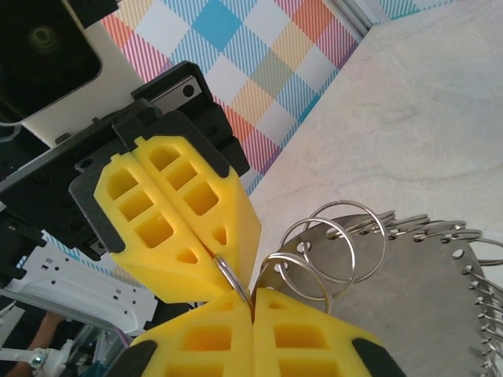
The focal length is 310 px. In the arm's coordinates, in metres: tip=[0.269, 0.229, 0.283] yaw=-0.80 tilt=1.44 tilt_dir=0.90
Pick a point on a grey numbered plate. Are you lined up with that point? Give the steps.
Grey numbered plate: pixel (416, 302)
Where the gripper would land if lowered vertically: (252, 305)
Offset right in the picture ≈ 0.018 m
Offset up in the picture ≈ 0.033 m
Picture right, in the arm's axes = (cos(yaw), sin(yaw)) = (cos(-0.80), sin(-0.80)) = (0.697, -0.717)
Picture up, in the arm's axes = (-sin(yaw), cos(yaw)) = (0.717, 0.697)
Move = offset right · picture right + offset up · picture up = 0.018 · (0.697, -0.717) + 0.033 · (0.717, 0.697) = (0.036, 0.010) m
New position = tip + move = (0.269, 0.229) + (0.036, 0.010) = (0.305, 0.239) m
Distance to move = √(0.036² + 0.010²) = 0.037 m
Lined up (within 0.02 m)? 0.037 ≥ 0.02, so no
